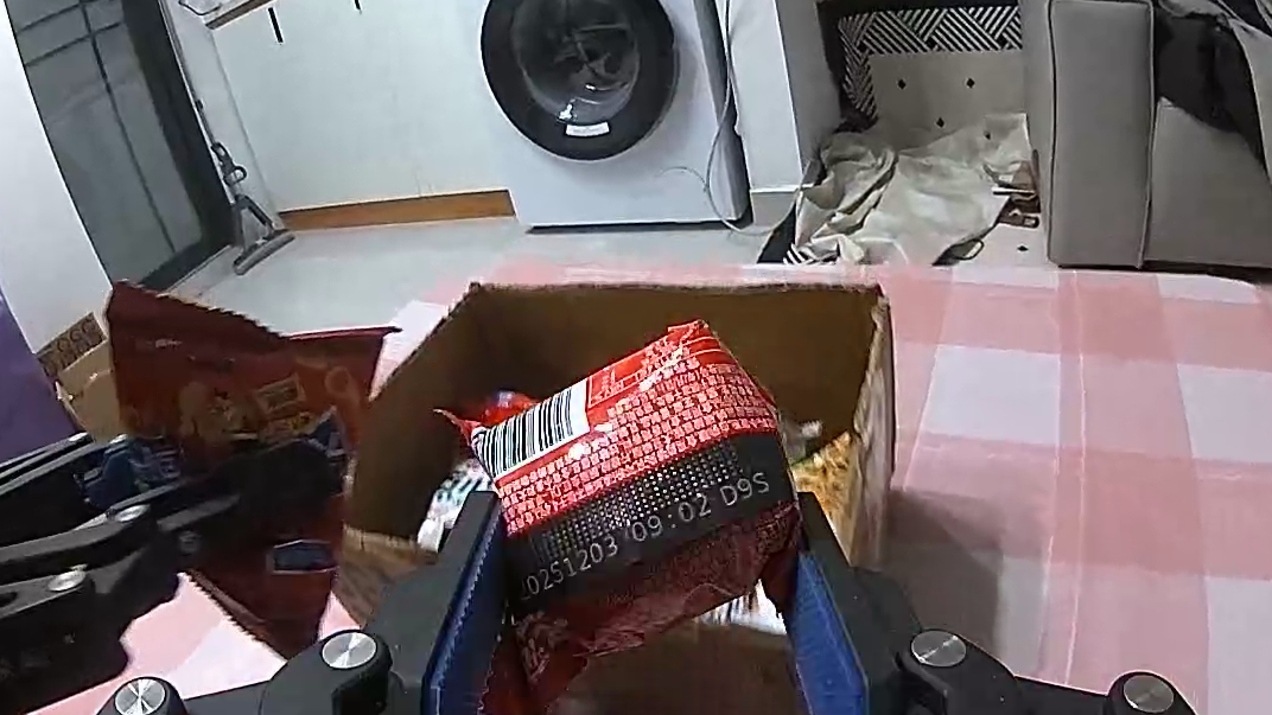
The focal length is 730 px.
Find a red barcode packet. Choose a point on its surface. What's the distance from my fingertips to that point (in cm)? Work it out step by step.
Where the fingertips would meet: at (647, 536), depth ≈ 12.9 cm
Red barcode packet: at (649, 506), depth ≈ 10.5 cm
Ahead = object depth − fingertip depth = 10.5 − 12.9 = -2.4 cm
Right of the fingertips ≈ 0.0 cm
Down from the fingertips ≈ -1.2 cm
Total distance = √(ahead² + right² + down²) = √((-2.4)² + 0.0² + (-1.2)²) = 2.7 cm
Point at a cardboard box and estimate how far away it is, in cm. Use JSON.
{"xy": [708, 698], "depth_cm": 21.1}
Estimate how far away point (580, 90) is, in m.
1.909
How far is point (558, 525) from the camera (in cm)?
10.9
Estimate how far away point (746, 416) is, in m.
0.109
